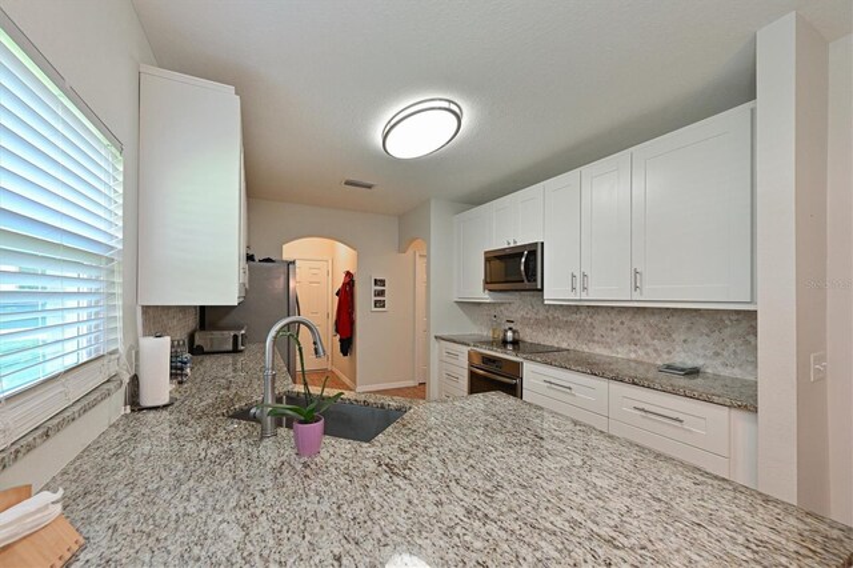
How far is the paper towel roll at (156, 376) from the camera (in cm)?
135.1
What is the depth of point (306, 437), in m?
0.955
